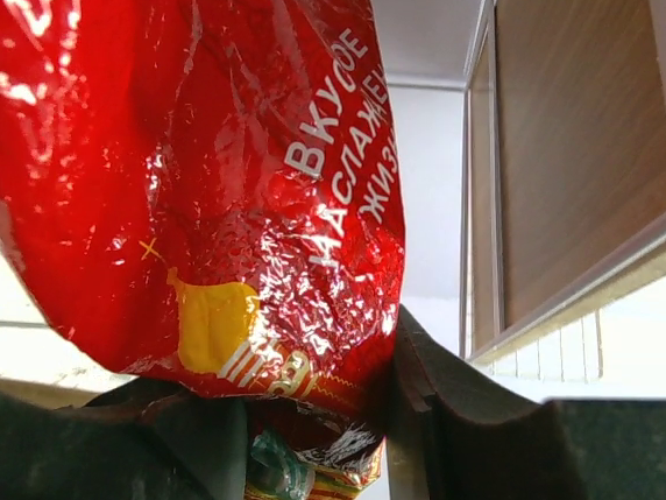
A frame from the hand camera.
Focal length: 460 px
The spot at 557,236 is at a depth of 146 mm.
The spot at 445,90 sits 337 mm from the camera.
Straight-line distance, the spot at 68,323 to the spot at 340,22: 75 mm.
